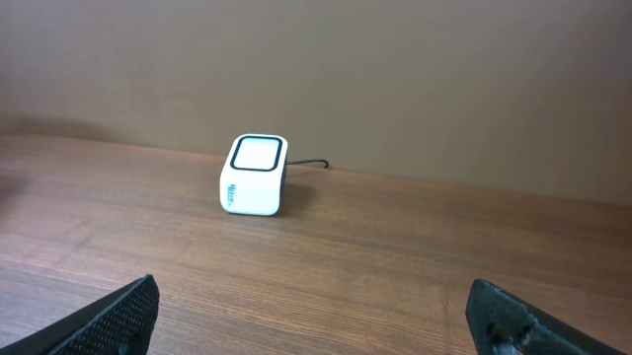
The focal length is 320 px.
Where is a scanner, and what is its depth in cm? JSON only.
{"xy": [255, 177], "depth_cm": 46.4}
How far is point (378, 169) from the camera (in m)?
0.63
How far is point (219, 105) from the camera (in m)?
0.65
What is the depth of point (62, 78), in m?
0.70
